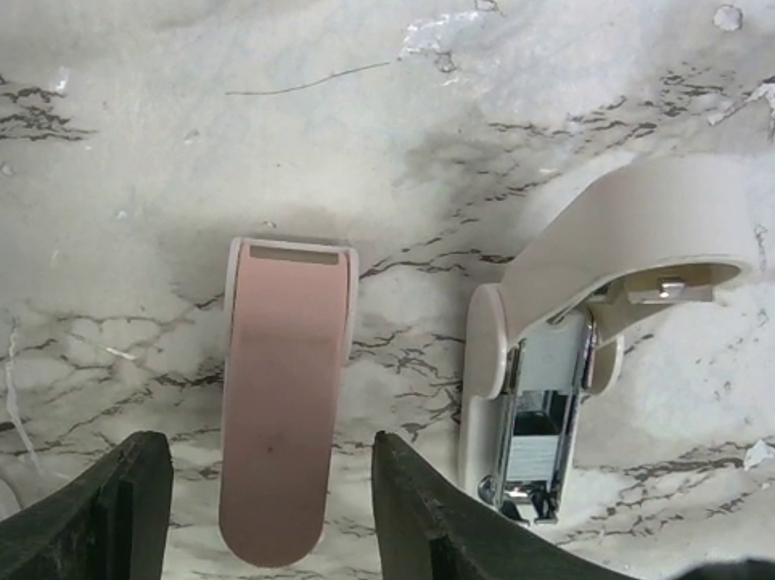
- For this image, determine the depth of the pink stapler at pixel (291, 280). Round it. Tell me briefly.
- The pink stapler at pixel (291, 280) appears at a camera distance of 14 centimetres.
